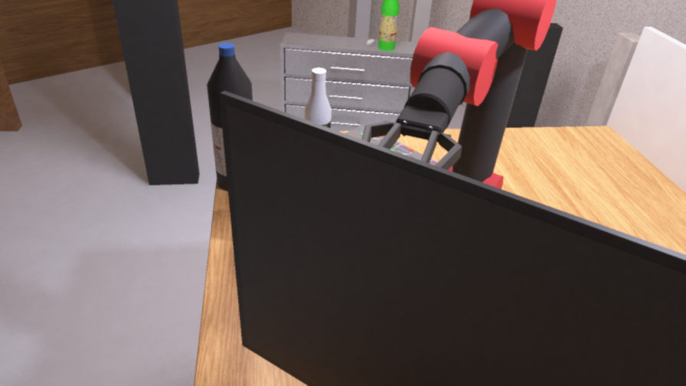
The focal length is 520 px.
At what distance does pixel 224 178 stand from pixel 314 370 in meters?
0.585

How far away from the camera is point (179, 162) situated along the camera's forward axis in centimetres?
251.3

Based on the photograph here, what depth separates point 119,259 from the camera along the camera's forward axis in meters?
2.137

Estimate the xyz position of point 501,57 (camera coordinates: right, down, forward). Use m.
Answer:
(0.245, -0.210, 0.808)

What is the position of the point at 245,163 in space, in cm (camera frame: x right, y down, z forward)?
(-9.8, -3.0, 52.4)

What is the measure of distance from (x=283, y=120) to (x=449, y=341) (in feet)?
0.831

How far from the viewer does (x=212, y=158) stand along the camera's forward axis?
2803mm

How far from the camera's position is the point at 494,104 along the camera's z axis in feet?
2.772

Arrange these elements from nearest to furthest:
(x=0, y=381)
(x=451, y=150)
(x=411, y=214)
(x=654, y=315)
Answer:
(x=654, y=315) → (x=411, y=214) → (x=451, y=150) → (x=0, y=381)

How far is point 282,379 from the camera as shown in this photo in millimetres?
763

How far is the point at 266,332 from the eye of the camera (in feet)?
2.159

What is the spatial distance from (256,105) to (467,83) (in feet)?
1.207

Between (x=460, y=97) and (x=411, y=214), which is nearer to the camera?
(x=411, y=214)

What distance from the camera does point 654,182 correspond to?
4.131ft

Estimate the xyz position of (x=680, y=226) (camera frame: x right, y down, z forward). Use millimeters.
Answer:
(724, 72, 1120)

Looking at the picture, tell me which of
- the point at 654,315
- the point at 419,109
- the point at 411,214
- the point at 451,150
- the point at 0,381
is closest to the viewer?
the point at 654,315

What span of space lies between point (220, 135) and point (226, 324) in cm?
39.9

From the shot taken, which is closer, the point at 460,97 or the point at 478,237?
the point at 478,237

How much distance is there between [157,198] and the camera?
97.78 inches

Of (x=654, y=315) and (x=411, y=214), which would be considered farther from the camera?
(x=411, y=214)

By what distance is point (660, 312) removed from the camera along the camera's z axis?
0.356 m

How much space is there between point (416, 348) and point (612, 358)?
0.179 metres

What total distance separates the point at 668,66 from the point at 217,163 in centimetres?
109.9
